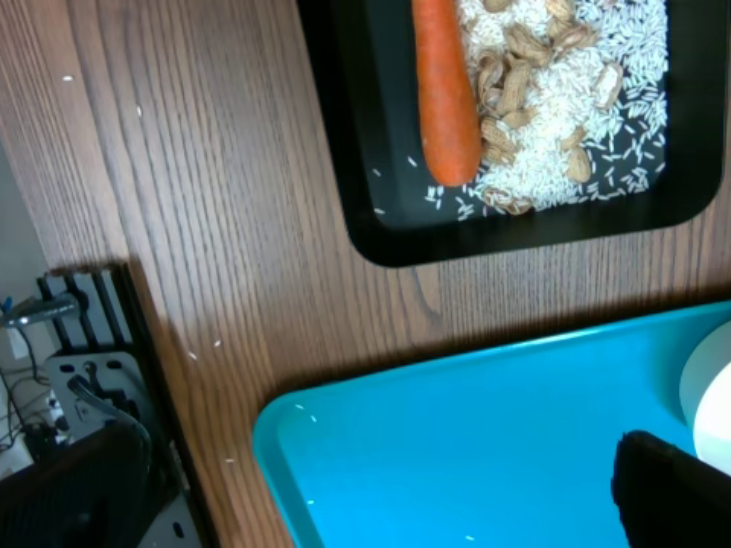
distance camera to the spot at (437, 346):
33 centimetres
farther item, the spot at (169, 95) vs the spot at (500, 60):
the spot at (169, 95)
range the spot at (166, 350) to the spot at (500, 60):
29 centimetres
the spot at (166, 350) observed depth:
35 centimetres
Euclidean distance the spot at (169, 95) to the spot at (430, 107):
15 centimetres
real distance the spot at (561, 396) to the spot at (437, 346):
9 centimetres
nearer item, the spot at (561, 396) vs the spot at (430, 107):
the spot at (430, 107)
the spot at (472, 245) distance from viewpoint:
27 centimetres
